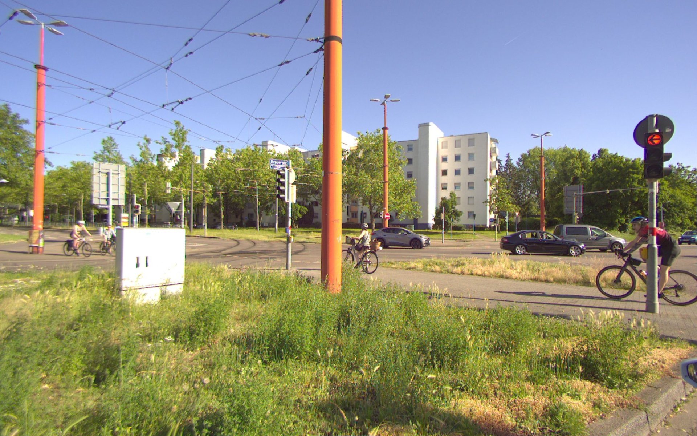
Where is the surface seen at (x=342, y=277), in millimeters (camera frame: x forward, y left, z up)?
(7591, 180, -1151)

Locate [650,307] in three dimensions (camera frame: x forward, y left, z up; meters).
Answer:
(6.49, -5.44, -1.52)

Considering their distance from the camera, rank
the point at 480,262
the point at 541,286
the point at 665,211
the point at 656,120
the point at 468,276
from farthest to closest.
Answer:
the point at 665,211
the point at 480,262
the point at 468,276
the point at 541,286
the point at 656,120

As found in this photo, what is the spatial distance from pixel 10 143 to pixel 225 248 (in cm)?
6462

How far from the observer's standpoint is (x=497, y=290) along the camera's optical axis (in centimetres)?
831

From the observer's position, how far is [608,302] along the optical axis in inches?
278

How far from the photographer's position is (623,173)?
196ft

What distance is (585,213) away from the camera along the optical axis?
58388 mm

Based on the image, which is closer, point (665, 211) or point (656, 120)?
point (656, 120)

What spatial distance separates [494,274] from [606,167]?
65.7 meters

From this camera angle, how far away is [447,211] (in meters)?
60.8

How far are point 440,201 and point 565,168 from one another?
1345 inches

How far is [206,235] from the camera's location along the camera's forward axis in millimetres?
38878

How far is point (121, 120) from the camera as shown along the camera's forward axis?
14045 mm

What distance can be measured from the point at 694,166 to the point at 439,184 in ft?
156

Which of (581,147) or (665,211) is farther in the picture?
(581,147)

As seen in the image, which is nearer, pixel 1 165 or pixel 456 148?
pixel 1 165

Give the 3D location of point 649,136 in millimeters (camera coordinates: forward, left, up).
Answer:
(6428, -5364, 1460)

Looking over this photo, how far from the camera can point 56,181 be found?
69.5 m

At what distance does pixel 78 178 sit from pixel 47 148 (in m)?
51.8

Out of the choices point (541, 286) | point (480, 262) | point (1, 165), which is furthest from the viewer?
point (1, 165)

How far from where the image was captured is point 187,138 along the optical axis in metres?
46.8

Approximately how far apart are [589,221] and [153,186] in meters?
78.9
